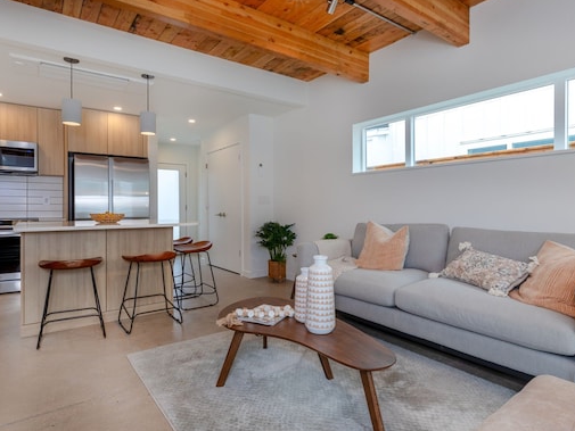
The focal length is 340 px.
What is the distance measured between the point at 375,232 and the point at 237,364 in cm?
173

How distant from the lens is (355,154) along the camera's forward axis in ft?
13.3

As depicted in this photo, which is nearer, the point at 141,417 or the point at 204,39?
the point at 141,417

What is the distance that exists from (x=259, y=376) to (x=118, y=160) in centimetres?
403

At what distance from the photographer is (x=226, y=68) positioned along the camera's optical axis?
12.4 feet

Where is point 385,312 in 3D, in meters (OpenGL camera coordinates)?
(0.74, -0.73, -2.61)

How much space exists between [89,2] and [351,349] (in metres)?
3.10

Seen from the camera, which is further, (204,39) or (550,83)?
(204,39)

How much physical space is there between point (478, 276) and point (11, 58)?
428 centimetres

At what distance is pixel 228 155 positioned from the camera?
567cm

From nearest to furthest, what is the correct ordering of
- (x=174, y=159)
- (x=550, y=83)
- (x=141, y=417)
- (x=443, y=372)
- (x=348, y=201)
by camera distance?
(x=141, y=417), (x=443, y=372), (x=550, y=83), (x=348, y=201), (x=174, y=159)

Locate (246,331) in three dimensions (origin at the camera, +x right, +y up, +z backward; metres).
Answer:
(-0.22, -0.63, -1.85)

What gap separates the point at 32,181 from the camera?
15.4ft

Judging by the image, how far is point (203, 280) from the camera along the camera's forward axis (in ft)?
16.1

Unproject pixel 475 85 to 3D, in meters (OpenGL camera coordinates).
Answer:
(1.63, 1.13, -2.97)

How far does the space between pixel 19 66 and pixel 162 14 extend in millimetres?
1687

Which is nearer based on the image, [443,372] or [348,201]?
[443,372]

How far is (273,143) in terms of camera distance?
17.4 ft

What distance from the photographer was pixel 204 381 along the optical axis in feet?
6.86

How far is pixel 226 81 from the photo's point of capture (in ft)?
12.4

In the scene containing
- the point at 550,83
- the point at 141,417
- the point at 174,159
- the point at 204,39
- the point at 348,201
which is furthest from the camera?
the point at 174,159

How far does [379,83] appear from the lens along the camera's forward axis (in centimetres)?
375

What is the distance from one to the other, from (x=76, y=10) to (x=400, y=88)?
3033 mm
